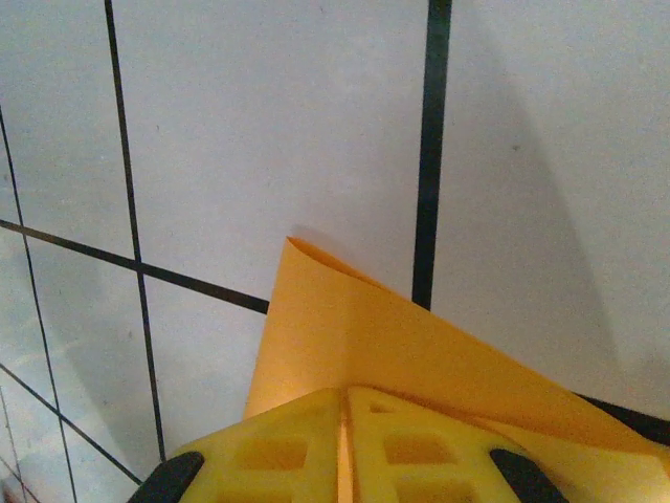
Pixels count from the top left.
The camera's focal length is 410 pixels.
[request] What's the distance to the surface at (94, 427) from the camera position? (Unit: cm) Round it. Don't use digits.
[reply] nineteen centimetres
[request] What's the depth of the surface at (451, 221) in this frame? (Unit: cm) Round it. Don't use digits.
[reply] seven centimetres
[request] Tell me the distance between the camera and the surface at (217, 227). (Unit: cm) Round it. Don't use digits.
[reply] eleven centimetres
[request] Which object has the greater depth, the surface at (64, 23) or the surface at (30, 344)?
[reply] the surface at (30, 344)
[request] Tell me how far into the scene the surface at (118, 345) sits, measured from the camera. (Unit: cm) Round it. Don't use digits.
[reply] sixteen centimetres
